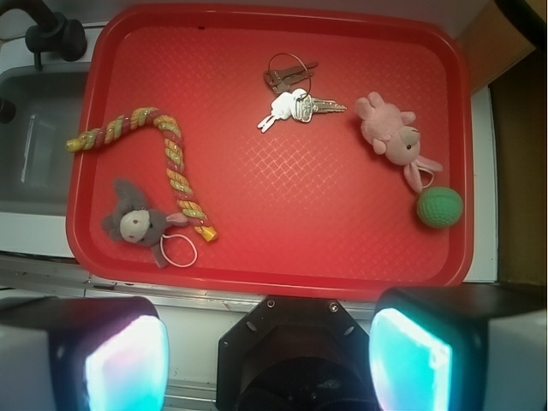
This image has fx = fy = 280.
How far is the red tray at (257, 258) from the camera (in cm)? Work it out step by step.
True size ≈ 37.1 cm
Edge pixels: (118, 140), (471, 165)
Apparent size = sqrt((471 - 118)^2 + (165 - 140)^2) = 354 px
Distance from the camera = focal length * true size / apparent size = 280 * 37.1 / 354 = 29.3 cm
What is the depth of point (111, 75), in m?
0.31
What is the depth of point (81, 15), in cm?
30.7
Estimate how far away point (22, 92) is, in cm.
31.8
